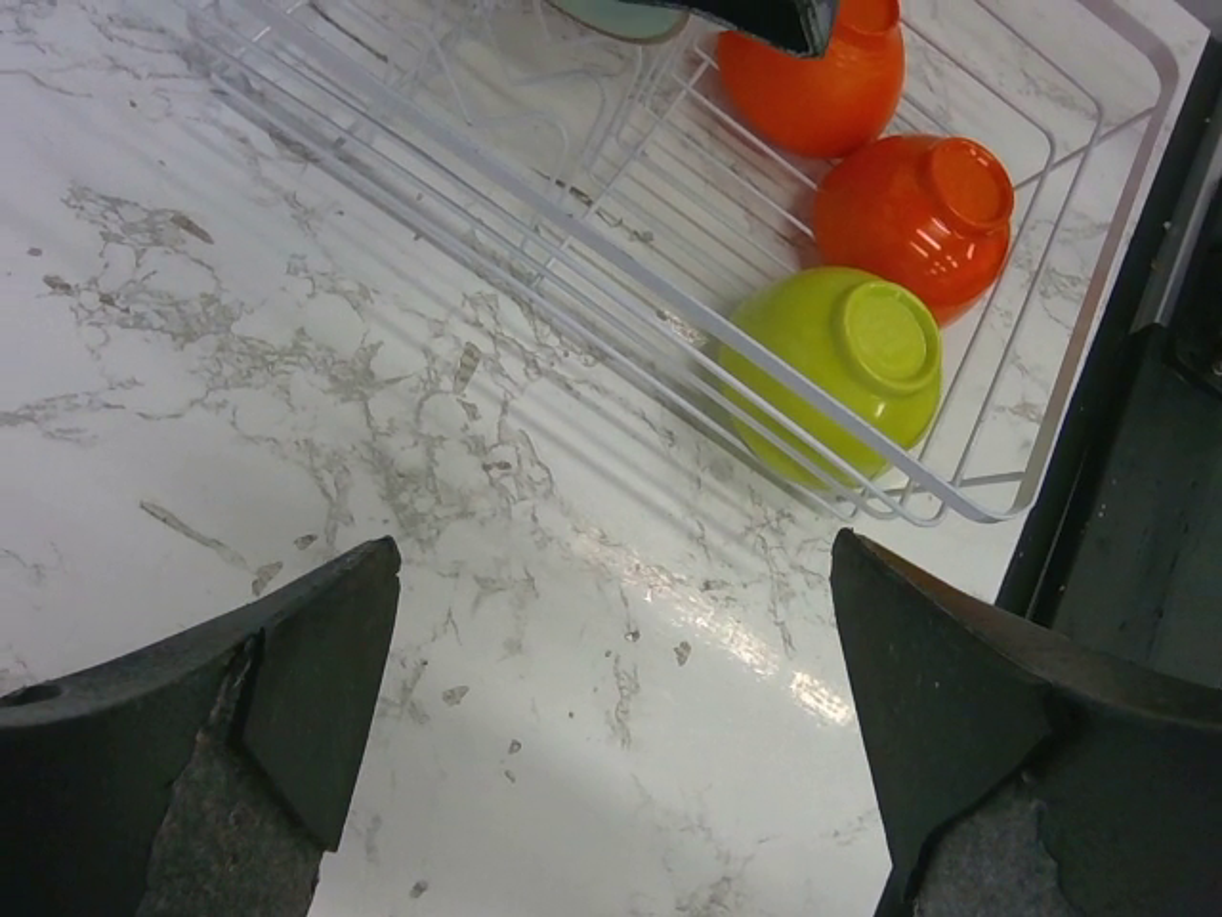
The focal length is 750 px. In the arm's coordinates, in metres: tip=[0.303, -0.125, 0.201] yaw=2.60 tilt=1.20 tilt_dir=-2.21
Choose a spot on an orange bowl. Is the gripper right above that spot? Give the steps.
Orange bowl: at (825, 106)
Spot straight below the gripper: (517, 633)
Error right in the image ~ 0.148 m
Error up in the image ~ 0.271 m
Image right, in the arm's axes = (cos(yaw), sin(yaw)) = (cos(2.60), sin(2.60)) = (-0.857, 0.516)
Image up, in the arm's axes = (-sin(yaw), cos(yaw)) = (-0.516, -0.857)
Move = error right * image right + error up * image up = 0.148 * (-0.857, 0.516) + 0.271 * (-0.516, -0.857) = (-0.267, -0.156) m
Target = tip + move = (0.303, -0.125) + (-0.267, -0.156) = (0.036, -0.281) m
Distance to move = sqrt((-0.267)**2 + (-0.156)**2) = 0.309 m
Lined up (within 0.02 m)? 0.309 >= 0.02, so no
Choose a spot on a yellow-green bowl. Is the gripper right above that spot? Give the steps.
Yellow-green bowl: at (850, 329)
Spot straight below the gripper: (517, 633)
Error right in the image ~ 0.127 m
Error up in the image ~ 0.120 m
Image right, in the arm's axes = (cos(yaw), sin(yaw)) = (cos(2.60), sin(2.60)) = (-0.857, 0.516)
Image up, in the arm's axes = (-sin(yaw), cos(yaw)) = (-0.516, -0.857)
Move = error right * image right + error up * image up = 0.127 * (-0.857, 0.516) + 0.120 * (-0.516, -0.857) = (-0.171, -0.037) m
Target = tip + move = (0.303, -0.125) + (-0.171, -0.037) = (0.132, -0.162) m
Distance to move = sqrt((-0.171)**2 + (-0.037)**2) = 0.175 m
Lined up (within 0.02 m)? 0.175 >= 0.02, so no
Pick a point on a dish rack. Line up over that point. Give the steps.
Dish rack: at (583, 167)
Spot straight below the gripper: (517, 633)
Error right in the image ~ 0.026 m
Error up in the image ~ 0.246 m
Image right, in the arm's axes = (cos(yaw), sin(yaw)) = (cos(2.60), sin(2.60)) = (-0.857, 0.516)
Image up, in the arm's axes = (-sin(yaw), cos(yaw)) = (-0.516, -0.857)
Move = error right * image right + error up * image up = 0.026 * (-0.857, 0.516) + 0.246 * (-0.516, -0.857) = (-0.149, -0.197) m
Target = tip + move = (0.303, -0.125) + (-0.149, -0.197) = (0.154, -0.322) m
Distance to move = sqrt((-0.149)**2 + (-0.197)**2) = 0.247 m
Already lined up (within 0.02 m)? 0.247 >= 0.02, so no
